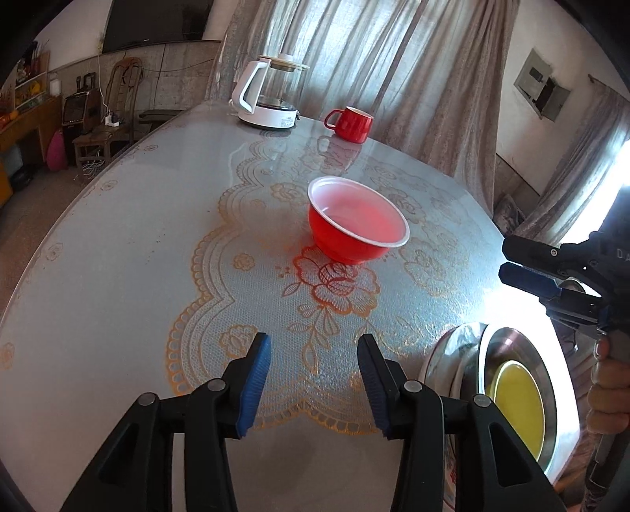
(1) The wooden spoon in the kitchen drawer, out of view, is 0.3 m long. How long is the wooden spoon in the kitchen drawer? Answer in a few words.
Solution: 0.3 m
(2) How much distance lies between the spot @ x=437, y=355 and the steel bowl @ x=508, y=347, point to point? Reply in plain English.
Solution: That's roughly 8.1 centimetres.
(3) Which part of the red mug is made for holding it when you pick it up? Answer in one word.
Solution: Handle
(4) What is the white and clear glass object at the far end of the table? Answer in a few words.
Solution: A glass electric kettle
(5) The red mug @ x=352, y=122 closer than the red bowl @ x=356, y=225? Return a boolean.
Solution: False
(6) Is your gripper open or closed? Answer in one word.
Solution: Open
